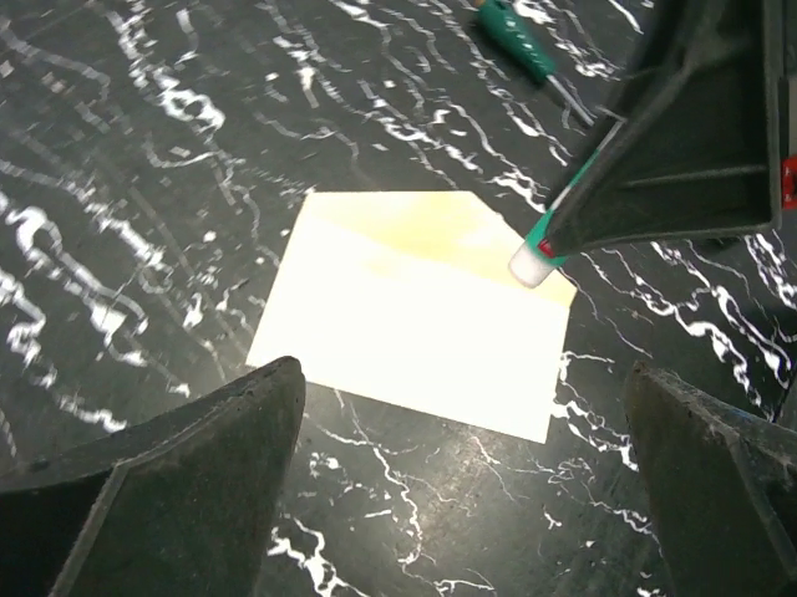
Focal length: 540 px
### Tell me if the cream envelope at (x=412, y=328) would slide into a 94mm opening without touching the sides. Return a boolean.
False

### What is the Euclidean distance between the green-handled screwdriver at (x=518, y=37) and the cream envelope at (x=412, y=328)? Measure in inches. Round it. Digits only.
11

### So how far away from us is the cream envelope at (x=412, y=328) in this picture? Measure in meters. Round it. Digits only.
0.39

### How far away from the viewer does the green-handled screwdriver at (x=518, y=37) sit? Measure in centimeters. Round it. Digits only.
47

